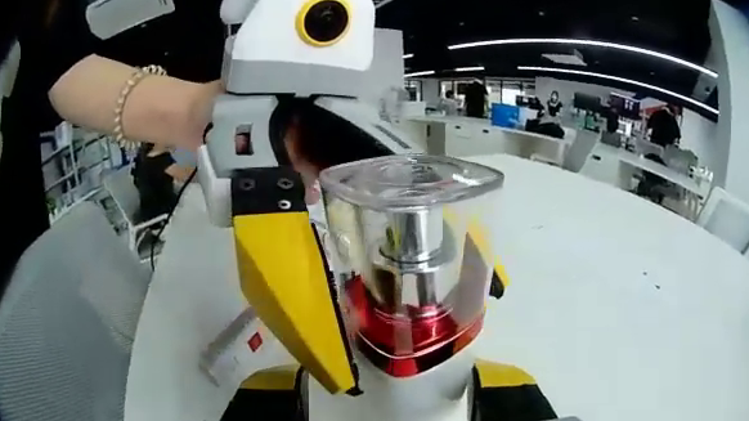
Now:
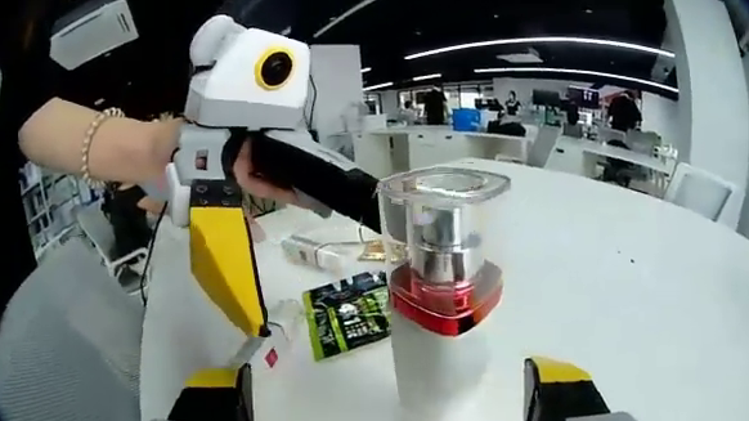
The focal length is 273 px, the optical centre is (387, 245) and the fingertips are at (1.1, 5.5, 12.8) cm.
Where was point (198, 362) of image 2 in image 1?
[198, 337]
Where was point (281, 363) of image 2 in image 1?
[266, 348]
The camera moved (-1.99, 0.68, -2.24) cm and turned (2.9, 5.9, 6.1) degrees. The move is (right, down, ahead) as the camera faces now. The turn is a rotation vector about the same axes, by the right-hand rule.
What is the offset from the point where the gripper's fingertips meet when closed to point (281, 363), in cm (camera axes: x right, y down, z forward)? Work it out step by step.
In image 1: (266, 348)
Lens distortion: large, but it has little effect on this depth
Without the rotation = (266, 348) rotated by (-2.9, -5.9, -6.1) degrees = (241, 385)
Parallax in x = 241 - 281 = -40 px
Pixels from centre = 241 - 387 = -146 px
Depth = (focal length · move right - pixels from centre · move ahead) / parallax = (273 · (-1.99) - (-146) · (-2.24)) / (-40) = (-543.27 - 327.04) / (-40) = -870.31 / (-40) = 21.8 cm
Right of the camera ≈ -9.6 cm
Down from the camera ≈ 10.7 cm
From the fingertips = (right, down, depth) - fingertips = (-9.6, 10.7, 21.8) - (1.1, 5.5, 12.8) = (-10.7, 5.2, 9.0) cm
Would closing now pinch that exact spot? no
